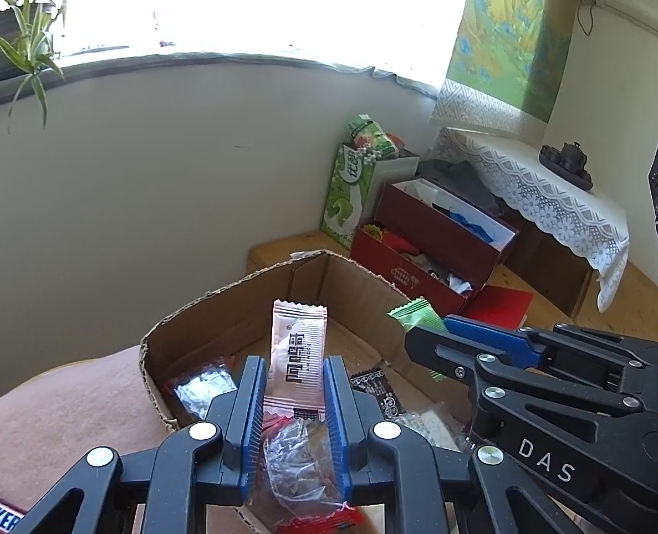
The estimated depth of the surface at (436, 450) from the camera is 7.4cm.
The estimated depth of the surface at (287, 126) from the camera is 64.9cm.
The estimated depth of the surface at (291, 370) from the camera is 11.7cm.
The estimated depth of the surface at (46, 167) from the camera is 36.5cm.
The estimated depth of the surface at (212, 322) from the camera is 20.9cm.
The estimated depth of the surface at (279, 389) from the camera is 11.3cm.
